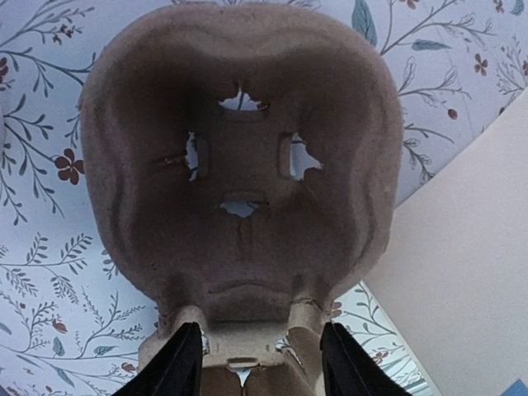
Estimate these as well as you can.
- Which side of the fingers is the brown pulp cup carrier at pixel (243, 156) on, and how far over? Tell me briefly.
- 0.008 m left to line up with the brown pulp cup carrier at pixel (243, 156).
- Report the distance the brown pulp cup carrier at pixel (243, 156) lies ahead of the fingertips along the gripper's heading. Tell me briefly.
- About 0.053 m along the axis.
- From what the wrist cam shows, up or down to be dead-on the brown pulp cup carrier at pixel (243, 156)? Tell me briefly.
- Needs to go up.
